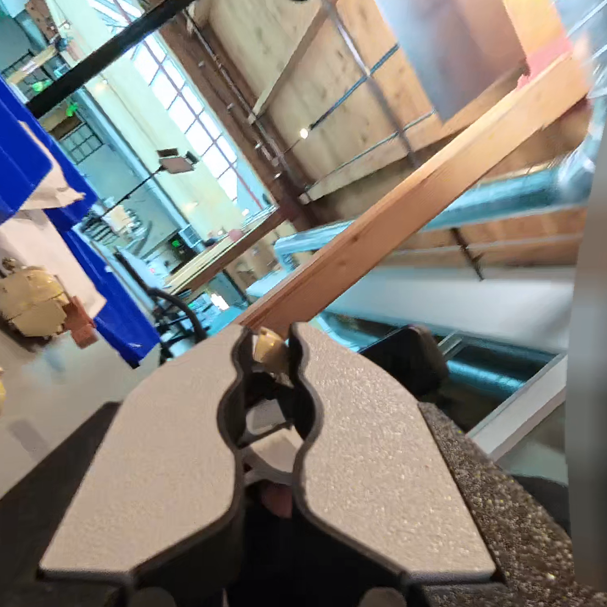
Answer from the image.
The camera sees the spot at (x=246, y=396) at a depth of 23.2 centimetres.
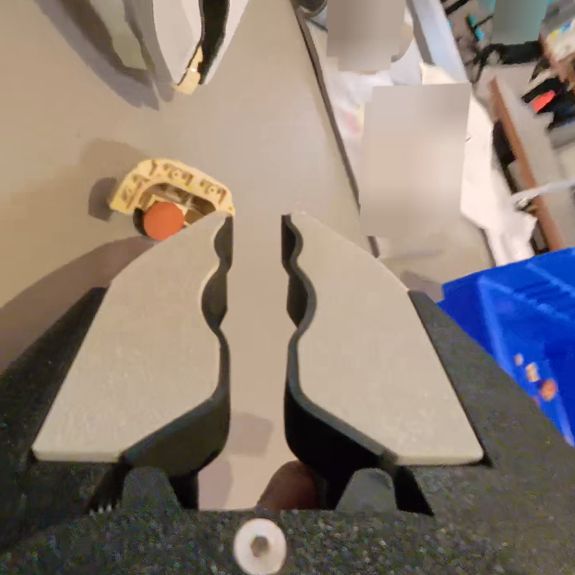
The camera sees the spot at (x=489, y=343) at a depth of 26.7 centimetres.
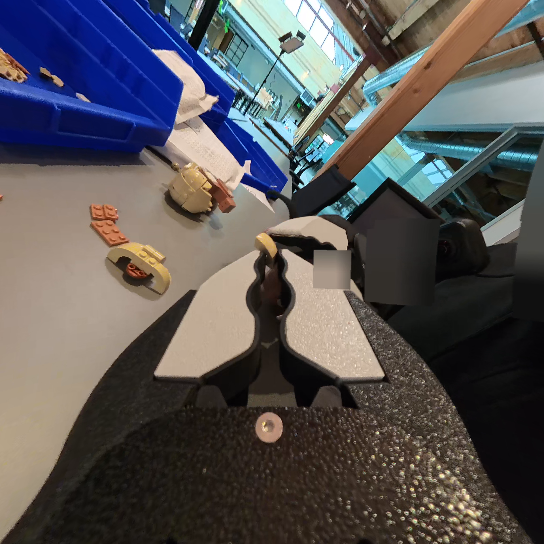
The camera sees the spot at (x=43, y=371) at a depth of 11.1 centimetres.
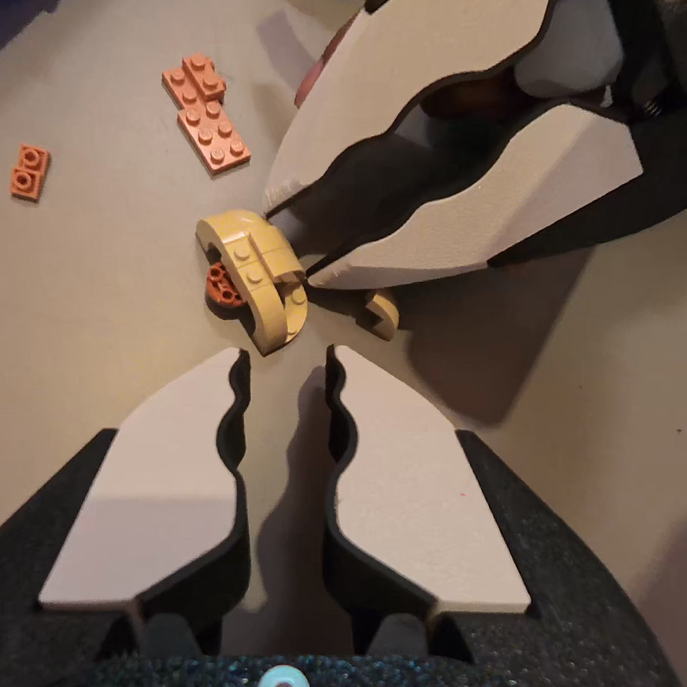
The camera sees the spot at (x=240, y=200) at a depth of 16.3 centimetres.
